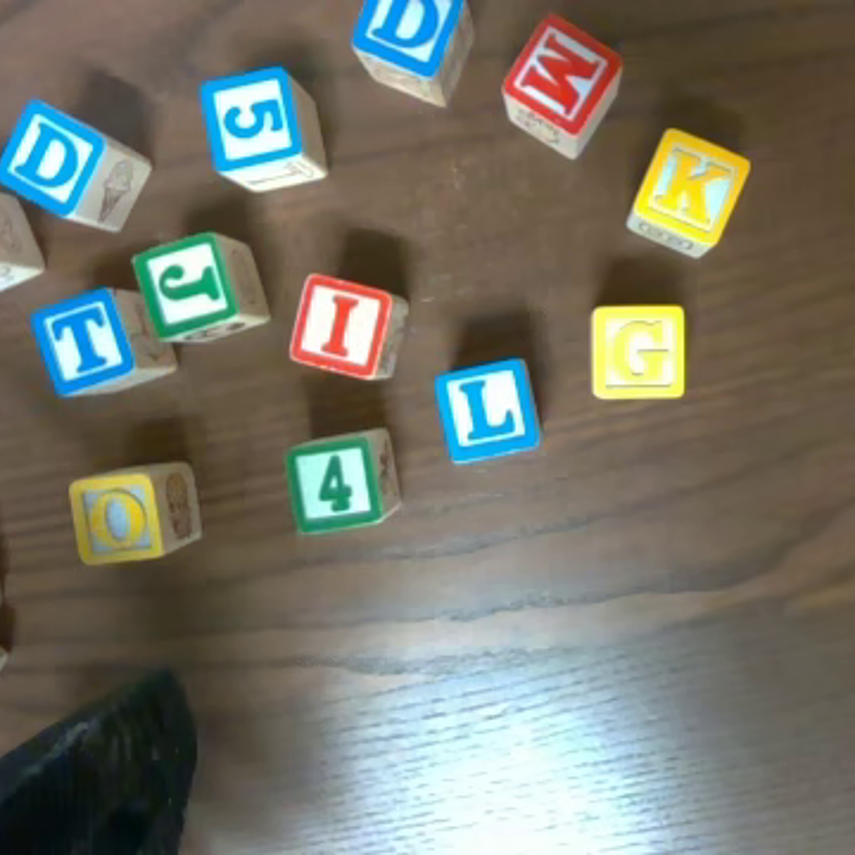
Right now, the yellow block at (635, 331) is 7.0 inches from the gripper tips.
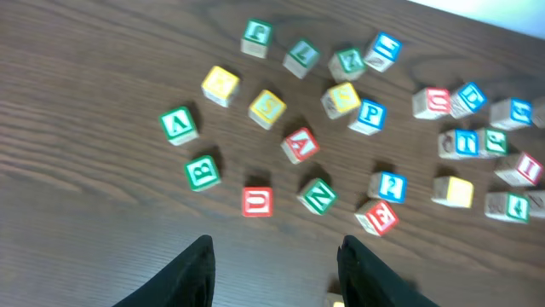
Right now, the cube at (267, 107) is 9.2 inches from the gripper tips.
